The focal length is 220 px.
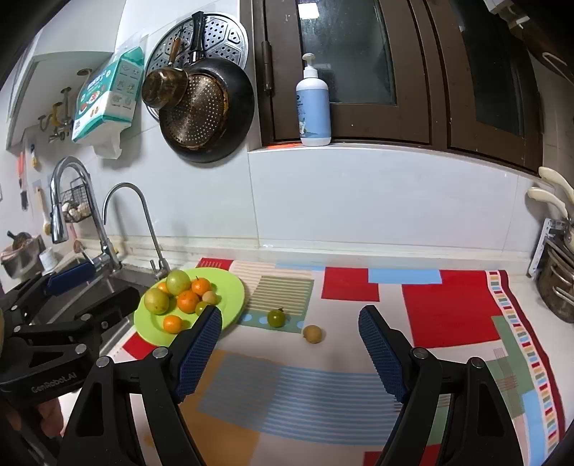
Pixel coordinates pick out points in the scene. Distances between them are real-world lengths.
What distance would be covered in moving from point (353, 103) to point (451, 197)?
268 millimetres

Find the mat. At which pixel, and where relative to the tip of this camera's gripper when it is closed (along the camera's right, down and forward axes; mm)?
(448, 312), offset (270, 76, 165)

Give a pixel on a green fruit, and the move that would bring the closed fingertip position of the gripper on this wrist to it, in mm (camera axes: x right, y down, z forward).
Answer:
(276,317), offset (-21, 69, 186)

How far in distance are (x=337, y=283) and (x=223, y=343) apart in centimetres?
22.6

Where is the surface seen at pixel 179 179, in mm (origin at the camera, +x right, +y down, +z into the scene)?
(-255, -156, 450)

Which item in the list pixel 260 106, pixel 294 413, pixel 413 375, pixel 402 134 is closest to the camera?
pixel 413 375

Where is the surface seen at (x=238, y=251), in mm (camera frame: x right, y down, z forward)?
(-115, 11, 484)

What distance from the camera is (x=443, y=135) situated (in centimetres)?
33.5

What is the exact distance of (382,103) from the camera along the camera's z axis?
1.151 ft

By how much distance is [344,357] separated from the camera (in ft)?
0.860

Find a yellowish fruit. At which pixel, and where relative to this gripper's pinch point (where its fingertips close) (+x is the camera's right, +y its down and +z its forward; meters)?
[313, 333], offset (0.030, 0.082, 0.153)

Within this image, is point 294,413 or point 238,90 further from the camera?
point 238,90

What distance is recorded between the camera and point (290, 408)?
202mm

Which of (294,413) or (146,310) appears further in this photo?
(146,310)

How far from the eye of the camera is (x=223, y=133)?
0.344 m

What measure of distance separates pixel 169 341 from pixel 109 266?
0.468m

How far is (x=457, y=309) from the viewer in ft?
0.963

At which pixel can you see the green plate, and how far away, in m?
(230, 290), 0.387 m

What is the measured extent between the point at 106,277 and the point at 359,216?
731 millimetres

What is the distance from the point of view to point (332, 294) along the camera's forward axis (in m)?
0.382

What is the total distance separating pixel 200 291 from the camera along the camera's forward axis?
1.209 ft
